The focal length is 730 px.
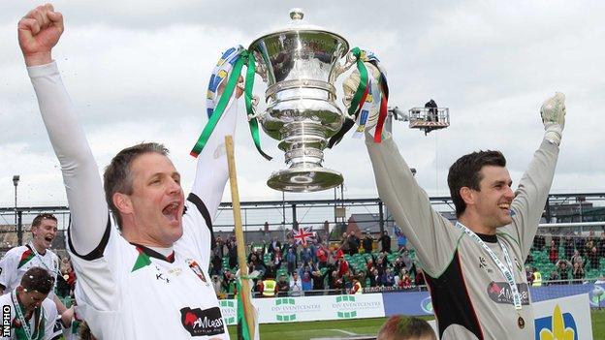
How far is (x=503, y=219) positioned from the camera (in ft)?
12.6

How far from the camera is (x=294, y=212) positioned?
3052 cm

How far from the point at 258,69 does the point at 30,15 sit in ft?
5.50

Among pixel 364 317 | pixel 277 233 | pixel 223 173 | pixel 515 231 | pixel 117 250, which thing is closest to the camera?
pixel 117 250

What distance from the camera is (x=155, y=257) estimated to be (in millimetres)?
2744

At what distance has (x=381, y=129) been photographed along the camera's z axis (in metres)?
3.52

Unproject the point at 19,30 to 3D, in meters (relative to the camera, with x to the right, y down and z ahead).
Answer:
(-0.90, -0.45, 2.33)

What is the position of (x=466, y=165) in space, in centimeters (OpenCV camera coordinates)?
(92, -3, 409)

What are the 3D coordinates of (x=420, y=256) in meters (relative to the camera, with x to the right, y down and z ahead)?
(0.59, 0.43, 3.66)

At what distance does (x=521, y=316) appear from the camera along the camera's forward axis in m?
3.62

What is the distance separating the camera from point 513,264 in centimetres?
387

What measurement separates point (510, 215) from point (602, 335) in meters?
10.8

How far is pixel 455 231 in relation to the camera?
3.75 m

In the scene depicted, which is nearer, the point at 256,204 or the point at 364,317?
the point at 364,317

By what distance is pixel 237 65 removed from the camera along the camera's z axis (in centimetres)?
363

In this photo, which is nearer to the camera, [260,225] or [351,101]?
[351,101]

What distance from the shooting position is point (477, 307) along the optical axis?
3549 millimetres

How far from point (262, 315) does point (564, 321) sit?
46.1 feet

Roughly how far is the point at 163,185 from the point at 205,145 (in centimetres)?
61

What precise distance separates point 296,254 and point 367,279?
2707mm

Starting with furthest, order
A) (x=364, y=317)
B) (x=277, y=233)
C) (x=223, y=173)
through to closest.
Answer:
(x=277, y=233)
(x=364, y=317)
(x=223, y=173)

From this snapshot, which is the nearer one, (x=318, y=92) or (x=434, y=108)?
(x=318, y=92)

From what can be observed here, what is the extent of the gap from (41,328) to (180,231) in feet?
16.7
